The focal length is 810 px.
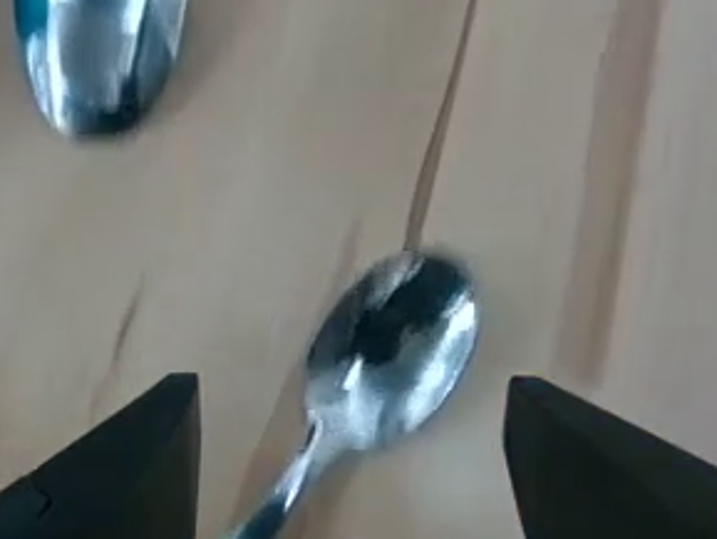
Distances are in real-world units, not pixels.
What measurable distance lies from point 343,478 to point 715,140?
0.11 m

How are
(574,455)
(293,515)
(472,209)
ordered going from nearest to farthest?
1. (574,455)
2. (293,515)
3. (472,209)

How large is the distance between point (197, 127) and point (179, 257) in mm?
31

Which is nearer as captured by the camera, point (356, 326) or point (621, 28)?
point (356, 326)

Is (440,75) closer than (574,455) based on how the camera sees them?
No

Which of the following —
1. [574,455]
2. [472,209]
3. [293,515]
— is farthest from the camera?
[472,209]

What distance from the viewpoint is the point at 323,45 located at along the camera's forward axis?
7.54 inches

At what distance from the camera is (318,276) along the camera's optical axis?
17.5 cm

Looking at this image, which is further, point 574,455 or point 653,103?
point 653,103

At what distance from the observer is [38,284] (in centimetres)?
17.0

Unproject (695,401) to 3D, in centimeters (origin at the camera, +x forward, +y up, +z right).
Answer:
(17.3, -2.7, 6.9)

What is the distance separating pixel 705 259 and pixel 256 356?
0.10 m

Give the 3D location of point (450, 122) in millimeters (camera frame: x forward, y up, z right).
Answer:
(188, 34, 21)

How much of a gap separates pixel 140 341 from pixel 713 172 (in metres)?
0.13

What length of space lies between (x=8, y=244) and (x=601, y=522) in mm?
139

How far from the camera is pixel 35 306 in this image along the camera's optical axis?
0.552ft

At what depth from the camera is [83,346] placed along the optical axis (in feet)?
0.55

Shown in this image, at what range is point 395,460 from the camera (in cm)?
16.5

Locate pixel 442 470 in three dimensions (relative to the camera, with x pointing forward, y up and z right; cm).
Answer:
(16.5, -4.1, 1.7)

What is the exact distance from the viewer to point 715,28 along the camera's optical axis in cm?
20.0

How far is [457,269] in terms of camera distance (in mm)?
167

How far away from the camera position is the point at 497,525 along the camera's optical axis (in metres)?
0.16

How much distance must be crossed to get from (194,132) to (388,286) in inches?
2.31
